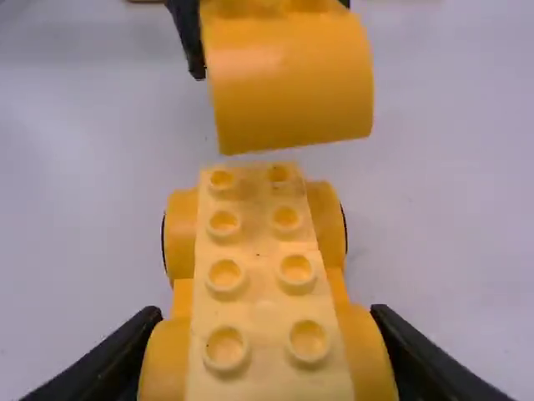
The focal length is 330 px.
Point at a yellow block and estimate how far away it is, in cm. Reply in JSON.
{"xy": [288, 62], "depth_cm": 6.2}
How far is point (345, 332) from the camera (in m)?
0.072
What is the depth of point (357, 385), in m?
0.065
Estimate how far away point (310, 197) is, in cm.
10.5
